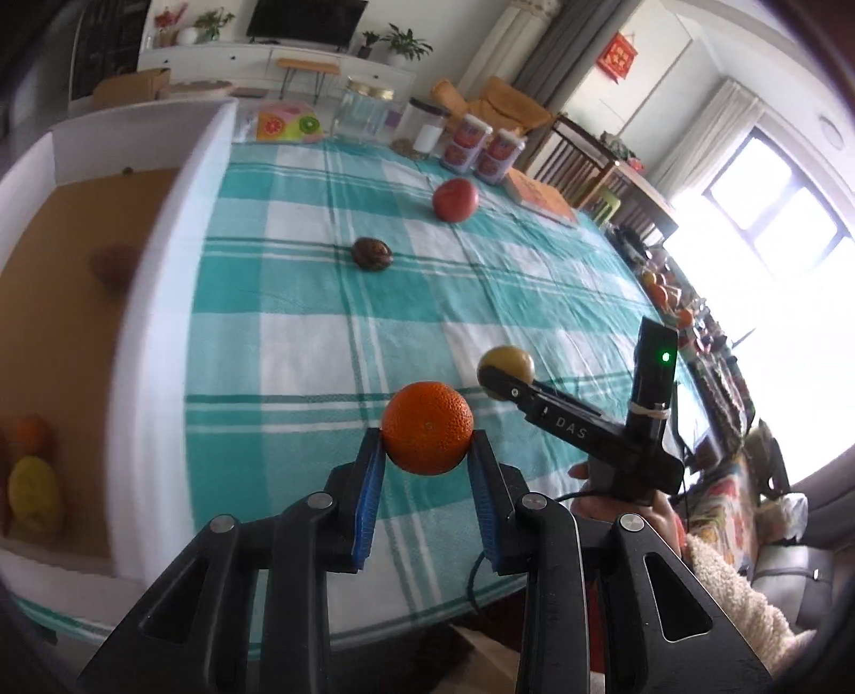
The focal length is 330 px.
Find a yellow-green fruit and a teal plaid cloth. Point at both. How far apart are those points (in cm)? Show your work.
Yellow-green fruit: pixel (506, 357), depth ≈ 26.8 cm
Teal plaid cloth: pixel (304, 343), depth ≈ 26.0 cm
Offset across the image ≈ 16.7 cm
Depth offset = 26.8 - 26.0 = 0.8 cm
Total distance = sqrt(offset across the image^2 + depth offset^2) = sqrt(16.7^2 + 0.8^2) = 16.7 cm
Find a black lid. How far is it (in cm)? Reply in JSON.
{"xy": [426, 104], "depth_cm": 47.2}
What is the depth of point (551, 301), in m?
0.465
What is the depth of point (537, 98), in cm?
192.0
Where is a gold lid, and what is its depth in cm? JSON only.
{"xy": [363, 85], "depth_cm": 40.1}
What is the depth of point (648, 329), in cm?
18.4
